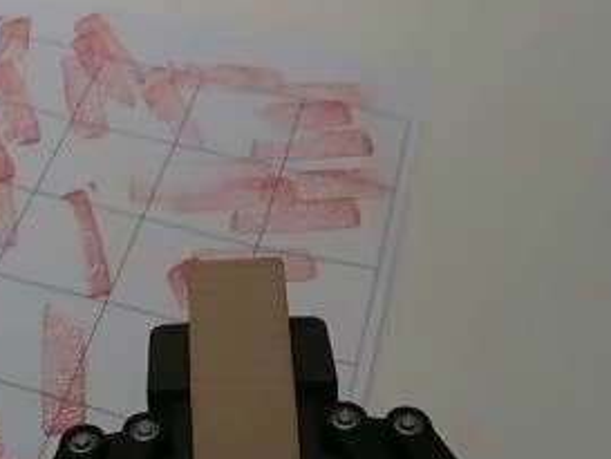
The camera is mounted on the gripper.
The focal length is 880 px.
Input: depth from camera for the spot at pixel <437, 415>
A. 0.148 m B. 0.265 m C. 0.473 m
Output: B
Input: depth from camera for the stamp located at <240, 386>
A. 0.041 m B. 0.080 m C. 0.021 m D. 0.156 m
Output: D
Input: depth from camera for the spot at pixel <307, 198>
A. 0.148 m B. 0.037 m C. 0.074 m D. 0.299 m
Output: D
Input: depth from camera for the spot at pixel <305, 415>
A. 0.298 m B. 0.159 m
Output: B
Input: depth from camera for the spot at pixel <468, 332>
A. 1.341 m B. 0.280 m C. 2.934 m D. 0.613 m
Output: B
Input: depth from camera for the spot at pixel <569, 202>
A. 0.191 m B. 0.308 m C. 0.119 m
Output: B
